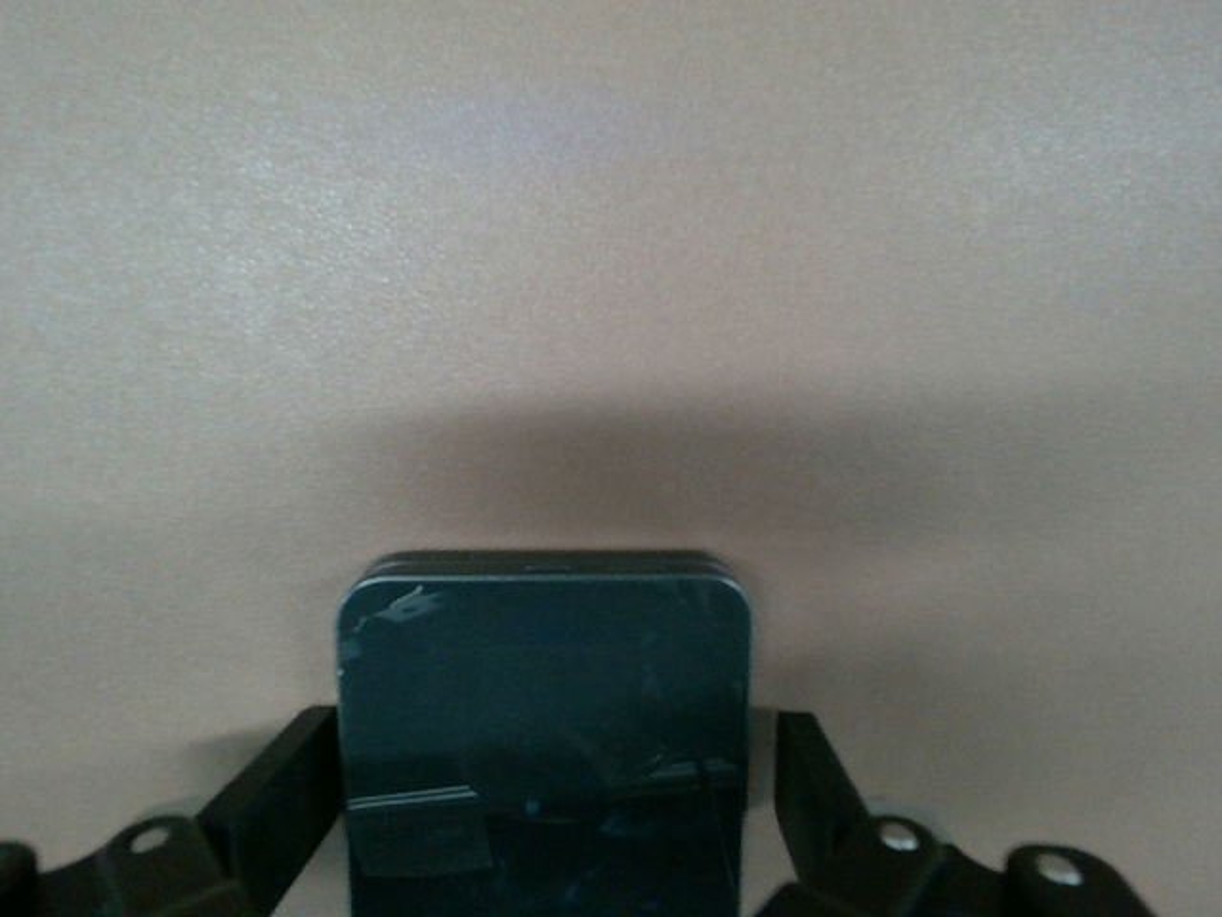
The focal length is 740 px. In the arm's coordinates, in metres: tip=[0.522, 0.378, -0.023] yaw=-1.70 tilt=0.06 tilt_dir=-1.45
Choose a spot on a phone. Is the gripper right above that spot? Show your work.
Phone: at (545, 746)
Where the gripper would land: (567, 730)
Error right in the picture ~ -0.004 m
Error up in the picture ~ 0.013 m (measured parallel to the ground, though from here the point appears below the landing spot)
Picture right, in the arm's axes = (cos(yaw), sin(yaw)) = (cos(-1.70), sin(-1.70)) = (-0.129, -0.992)
Picture up, in the arm's axes = (-sin(yaw), cos(yaw)) = (0.992, -0.129)
Move = error right * picture right + error up * picture up = -0.004 * (-0.129, -0.992) + 0.013 * (0.992, -0.129) = (0.013, 0.002) m
Target = tip + move = (0.522, 0.378) + (0.013, 0.002) = (0.535, 0.380) m
Distance to move = sqrt(0.013**2 + 0.002**2) = 0.013 m
Lined up (within 0.02 m)? 0.013 < 0.02, so yes
